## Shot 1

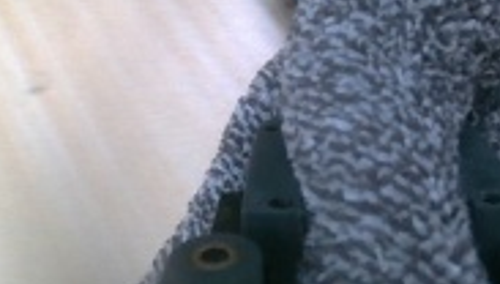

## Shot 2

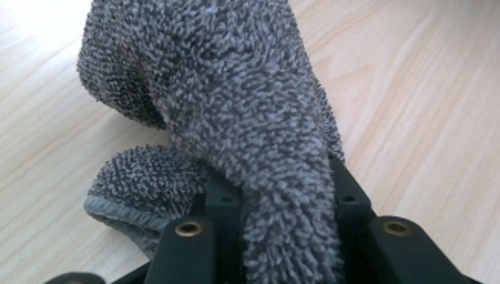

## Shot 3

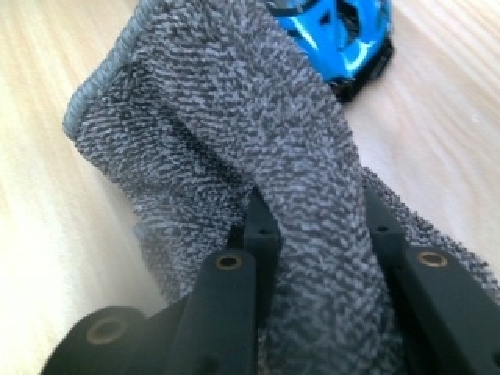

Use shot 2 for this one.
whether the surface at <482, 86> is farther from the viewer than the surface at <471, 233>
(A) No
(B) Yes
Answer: B
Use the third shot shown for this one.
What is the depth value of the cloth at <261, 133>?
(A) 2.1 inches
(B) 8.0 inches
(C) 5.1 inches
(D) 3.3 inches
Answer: D
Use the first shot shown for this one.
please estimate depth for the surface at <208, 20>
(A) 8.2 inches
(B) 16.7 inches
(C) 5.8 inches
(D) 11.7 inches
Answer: C
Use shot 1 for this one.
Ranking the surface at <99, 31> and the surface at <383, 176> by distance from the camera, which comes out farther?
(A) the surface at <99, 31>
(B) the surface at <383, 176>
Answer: A
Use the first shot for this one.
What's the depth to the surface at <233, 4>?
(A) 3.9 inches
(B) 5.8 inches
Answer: B
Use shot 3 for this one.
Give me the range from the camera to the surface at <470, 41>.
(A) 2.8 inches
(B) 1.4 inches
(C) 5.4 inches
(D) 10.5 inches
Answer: C
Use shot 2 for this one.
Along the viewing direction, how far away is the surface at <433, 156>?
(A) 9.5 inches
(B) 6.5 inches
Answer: B
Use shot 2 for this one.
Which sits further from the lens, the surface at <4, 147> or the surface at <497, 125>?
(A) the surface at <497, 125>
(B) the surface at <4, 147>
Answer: A
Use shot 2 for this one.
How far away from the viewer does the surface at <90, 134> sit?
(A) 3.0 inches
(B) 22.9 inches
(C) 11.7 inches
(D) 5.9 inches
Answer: D
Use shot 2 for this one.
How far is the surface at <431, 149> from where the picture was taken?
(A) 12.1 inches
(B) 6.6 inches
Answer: B
